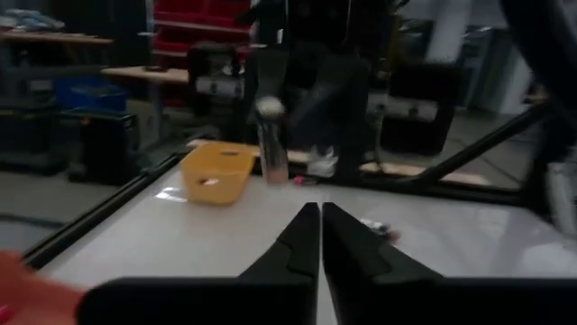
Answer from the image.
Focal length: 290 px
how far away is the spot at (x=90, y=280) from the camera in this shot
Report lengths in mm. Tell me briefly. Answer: From the lens, the spot at (x=90, y=280) is about 310 mm away.
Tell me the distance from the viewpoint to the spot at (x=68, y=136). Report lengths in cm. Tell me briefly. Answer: The estimated depth of the spot at (x=68, y=136) from the camera is 218.0 cm.
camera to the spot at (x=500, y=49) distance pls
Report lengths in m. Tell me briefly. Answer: The depth of the spot at (x=500, y=49) is 4.597 m.
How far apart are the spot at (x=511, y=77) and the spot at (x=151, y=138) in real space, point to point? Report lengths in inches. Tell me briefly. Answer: The spot at (x=151, y=138) lies at a distance from the spot at (x=511, y=77) of about 212.2 in.
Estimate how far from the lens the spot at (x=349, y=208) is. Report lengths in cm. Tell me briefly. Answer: The spot at (x=349, y=208) sits 51.3 cm from the camera.
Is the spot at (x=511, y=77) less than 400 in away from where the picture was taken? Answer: Yes
